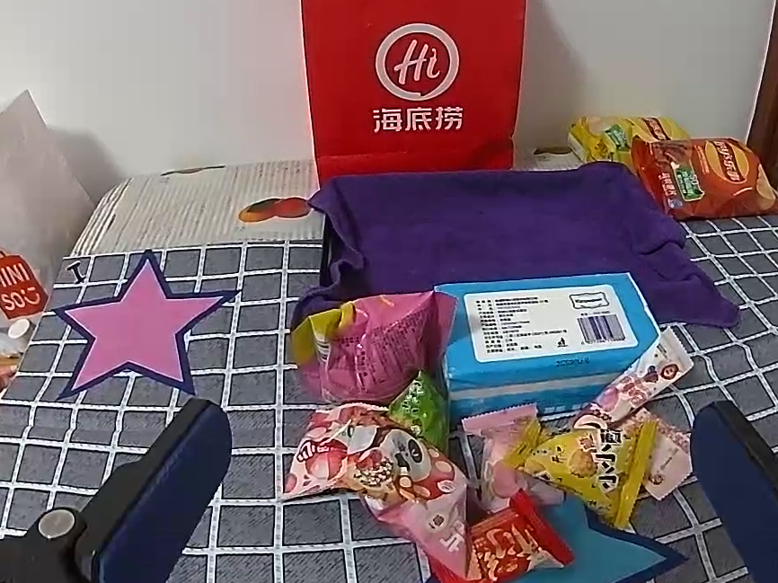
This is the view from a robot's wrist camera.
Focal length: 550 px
Let's figure out how wide the blue box located at (549,342) is.
A: 45mm B: 99mm
B

Order the white plastic bag located at (4,204) and the blue box located at (549,342) by distance to the camera: which is closest?
A: the blue box B: the white plastic bag
A

What's the camera's distance to the purple towel located at (399,233)?
A: 1937mm B: 551mm C: 3632mm D: 1033mm
B

